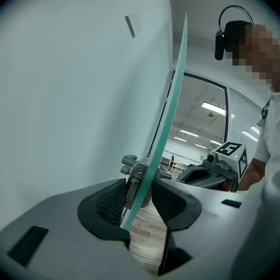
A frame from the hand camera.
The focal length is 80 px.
larger camera distance the point at (134, 193) or the point at (176, 204): The point at (134, 193)
the point at (109, 210) distance from lens: 6 cm
the point at (117, 183) distance from viewpoint: 8 cm
the point at (156, 155) depth estimate: 8 cm
the point at (158, 202)–the point at (134, 193) distance: 3 cm
camera depth of the point at (158, 202): 8 cm
3D distance between the point at (110, 209) and the point at (117, 183): 3 cm
the point at (110, 209) range from camera: 6 cm
